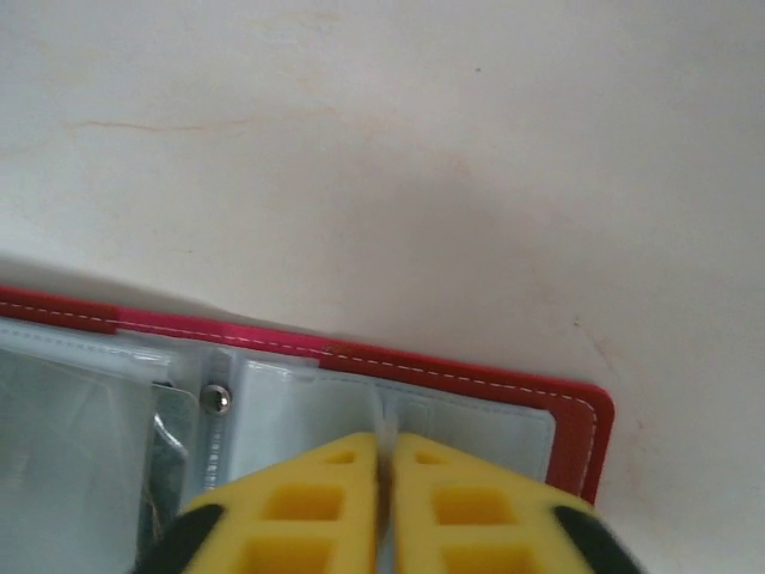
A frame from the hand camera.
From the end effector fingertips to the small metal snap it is 36 mm.
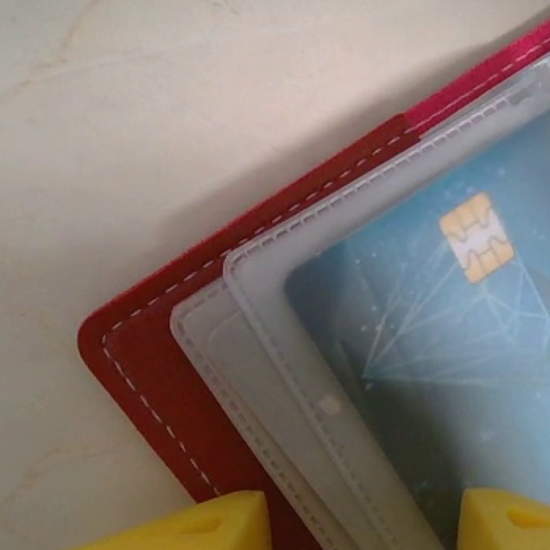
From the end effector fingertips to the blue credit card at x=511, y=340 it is 35 mm.
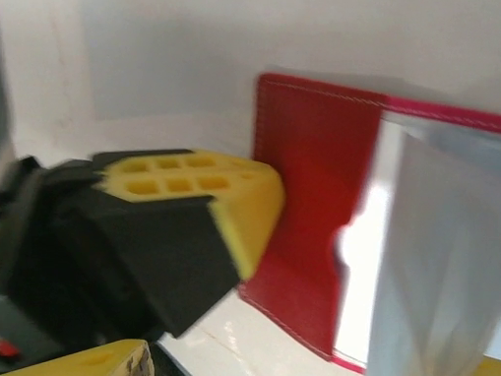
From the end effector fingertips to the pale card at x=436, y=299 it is 52 mm.
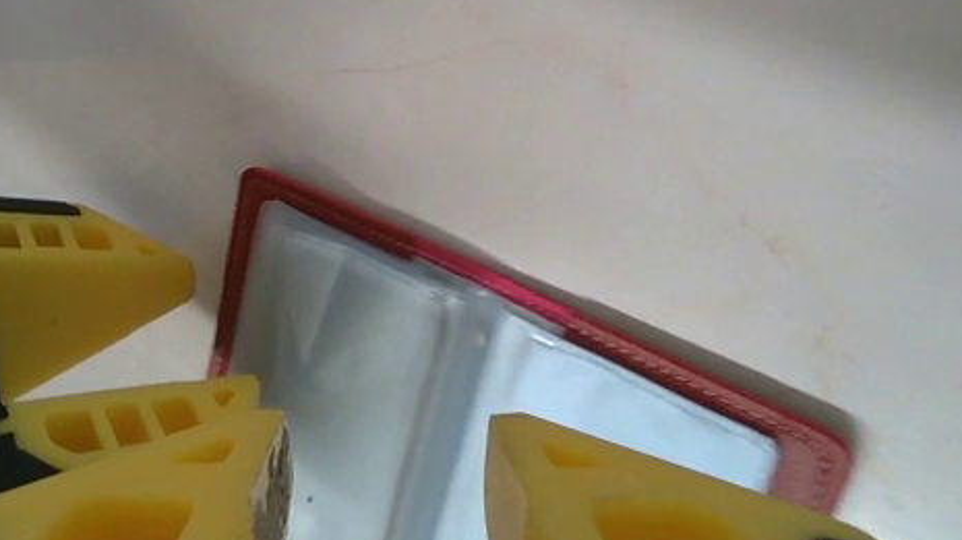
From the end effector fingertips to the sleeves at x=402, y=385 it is 120 mm.
